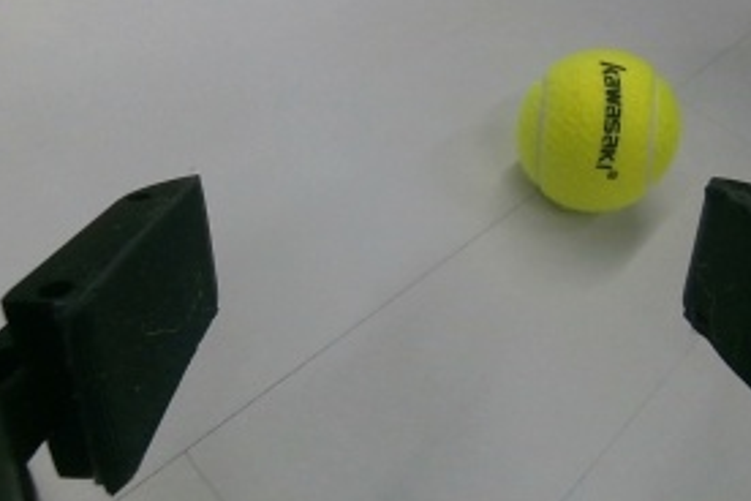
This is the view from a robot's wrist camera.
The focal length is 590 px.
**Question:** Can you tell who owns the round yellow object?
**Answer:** No, I can't tell who owns it from this photo.

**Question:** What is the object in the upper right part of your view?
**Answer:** It is a yellow tennis ball.

**Question:** Is the tennis ball at column 597, row 129 more than 40 mm wide, edge to edge? (yes/no)
**Answer:** yes

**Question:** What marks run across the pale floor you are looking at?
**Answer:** Thin, straight dark lines.

